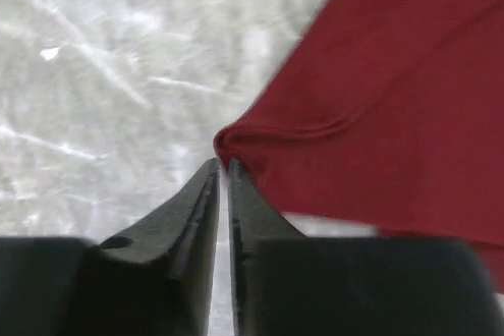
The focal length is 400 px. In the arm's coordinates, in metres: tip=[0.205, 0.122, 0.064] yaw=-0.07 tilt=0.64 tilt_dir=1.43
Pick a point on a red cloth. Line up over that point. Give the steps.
Red cloth: pixel (404, 121)
Going straight down, the gripper lands at: (222, 130)
Offset right in the picture ≈ 0.092 m
Offset up in the picture ≈ 0.005 m
Picture right, in the arm's axes = (cos(yaw), sin(yaw)) = (cos(-0.07), sin(-0.07)) = (0.998, -0.070)
Picture up, in the arm's axes = (-sin(yaw), cos(yaw)) = (0.070, 0.998)
Move = offset right × picture right + offset up × picture up = 0.092 × (0.998, -0.070) + 0.005 × (0.070, 0.998) = (0.092, -0.001) m
Goal = tip + move = (0.205, 0.122) + (0.092, -0.001) = (0.297, 0.121) m
Distance to move = √(0.092² + (-0.001)²) = 0.092 m
Already lined up (within 0.02 m)? 0.092 ≥ 0.02, so no
